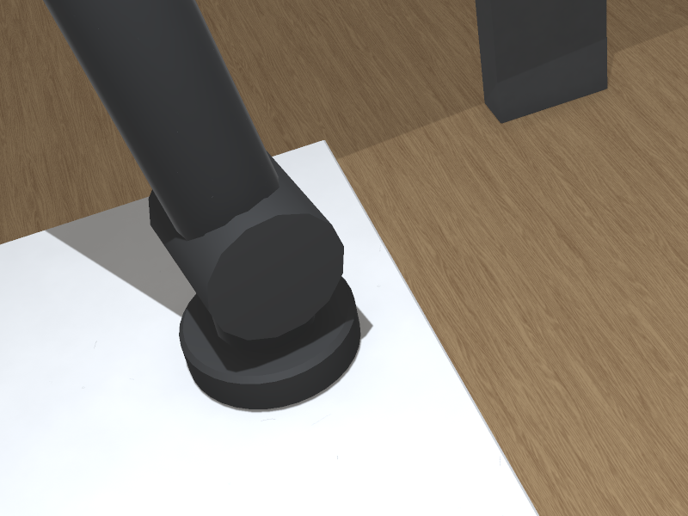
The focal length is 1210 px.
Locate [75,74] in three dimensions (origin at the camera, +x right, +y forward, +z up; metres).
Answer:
(-0.568, 2.549, 0.388)

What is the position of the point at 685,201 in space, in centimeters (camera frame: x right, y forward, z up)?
(55.4, 195.6, 9.1)

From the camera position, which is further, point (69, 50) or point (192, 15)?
point (69, 50)

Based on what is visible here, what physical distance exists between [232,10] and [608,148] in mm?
963

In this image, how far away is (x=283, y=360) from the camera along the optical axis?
0.849 meters

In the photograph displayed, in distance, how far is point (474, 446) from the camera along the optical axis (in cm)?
81.1

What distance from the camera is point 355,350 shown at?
34.82 inches

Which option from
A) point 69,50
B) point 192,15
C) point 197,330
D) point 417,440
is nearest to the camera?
point 192,15

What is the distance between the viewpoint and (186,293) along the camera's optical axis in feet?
3.185

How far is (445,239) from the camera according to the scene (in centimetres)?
197.8

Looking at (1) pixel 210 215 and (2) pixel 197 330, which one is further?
(2) pixel 197 330

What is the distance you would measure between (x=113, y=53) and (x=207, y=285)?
16.8cm

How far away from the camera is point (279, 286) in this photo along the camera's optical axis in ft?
2.640

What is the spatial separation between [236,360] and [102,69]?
25.3 cm

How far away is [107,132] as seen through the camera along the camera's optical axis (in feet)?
7.760

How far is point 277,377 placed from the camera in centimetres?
84.1

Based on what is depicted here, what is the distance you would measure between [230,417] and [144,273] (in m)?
0.188

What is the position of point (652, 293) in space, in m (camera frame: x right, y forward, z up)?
(0.464, 1.815, -0.054)

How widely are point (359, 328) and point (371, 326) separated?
12 millimetres

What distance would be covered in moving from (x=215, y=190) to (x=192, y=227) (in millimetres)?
39

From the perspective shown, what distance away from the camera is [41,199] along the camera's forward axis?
2.235 metres

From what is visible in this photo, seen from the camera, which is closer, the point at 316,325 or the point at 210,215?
the point at 210,215

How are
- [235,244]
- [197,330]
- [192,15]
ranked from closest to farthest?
[192,15], [235,244], [197,330]
